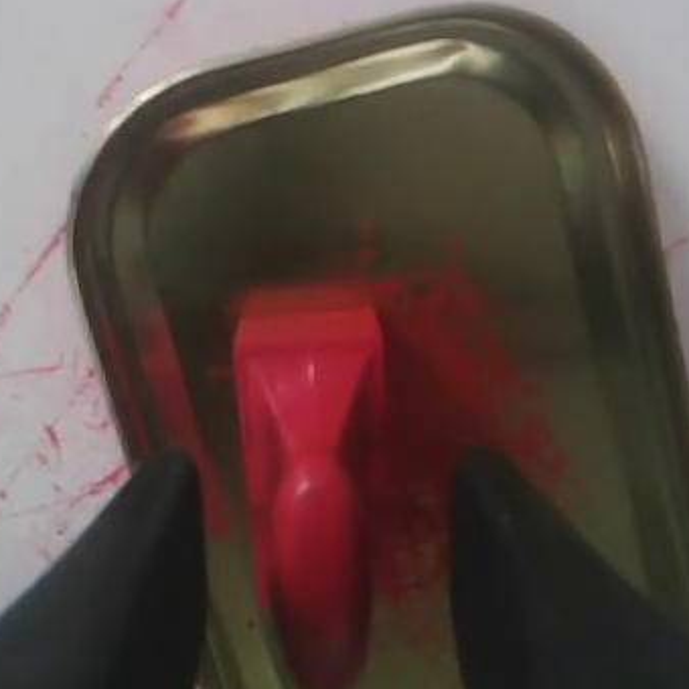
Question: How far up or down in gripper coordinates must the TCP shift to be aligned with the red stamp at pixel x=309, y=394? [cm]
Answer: 2.3 up

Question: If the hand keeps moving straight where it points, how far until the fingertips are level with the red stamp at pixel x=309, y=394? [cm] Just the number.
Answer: 0.5

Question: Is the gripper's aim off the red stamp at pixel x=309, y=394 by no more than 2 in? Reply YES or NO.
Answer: YES.

